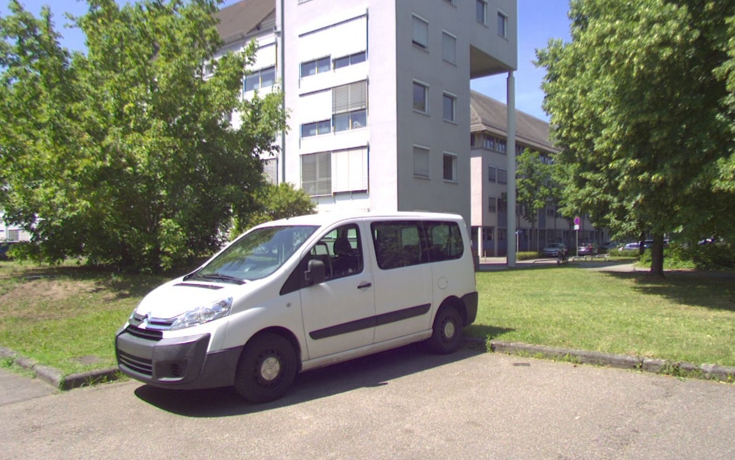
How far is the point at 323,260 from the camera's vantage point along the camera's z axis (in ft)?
18.3

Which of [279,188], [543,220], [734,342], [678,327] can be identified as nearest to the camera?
[734,342]

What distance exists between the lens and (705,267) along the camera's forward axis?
23.1 metres

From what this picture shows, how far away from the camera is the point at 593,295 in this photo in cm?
1362

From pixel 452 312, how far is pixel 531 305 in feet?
17.1

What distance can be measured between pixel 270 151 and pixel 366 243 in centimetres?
827

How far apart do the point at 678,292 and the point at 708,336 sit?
795cm

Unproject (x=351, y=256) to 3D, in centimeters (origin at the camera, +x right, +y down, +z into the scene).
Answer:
(-19, 30, 588)

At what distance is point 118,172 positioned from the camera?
42.4 ft

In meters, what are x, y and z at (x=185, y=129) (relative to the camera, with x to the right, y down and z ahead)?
(-4.34, -2.33, 12.19)

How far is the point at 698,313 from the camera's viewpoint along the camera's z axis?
987 centimetres

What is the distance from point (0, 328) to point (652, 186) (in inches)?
507

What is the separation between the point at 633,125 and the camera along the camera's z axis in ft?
34.1

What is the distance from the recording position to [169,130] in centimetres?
1240

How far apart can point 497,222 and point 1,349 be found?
49270 mm

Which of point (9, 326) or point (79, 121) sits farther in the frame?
point (79, 121)

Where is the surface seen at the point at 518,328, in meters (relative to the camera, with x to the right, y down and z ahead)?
(2.38, 1.51, 8.01)

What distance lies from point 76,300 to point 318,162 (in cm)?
1680

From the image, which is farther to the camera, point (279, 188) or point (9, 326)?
point (279, 188)

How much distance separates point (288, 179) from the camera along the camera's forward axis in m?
27.2

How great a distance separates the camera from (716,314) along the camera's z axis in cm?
960

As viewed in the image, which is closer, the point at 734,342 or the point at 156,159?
the point at 734,342

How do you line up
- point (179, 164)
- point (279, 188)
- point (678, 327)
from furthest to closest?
point (279, 188) > point (179, 164) > point (678, 327)
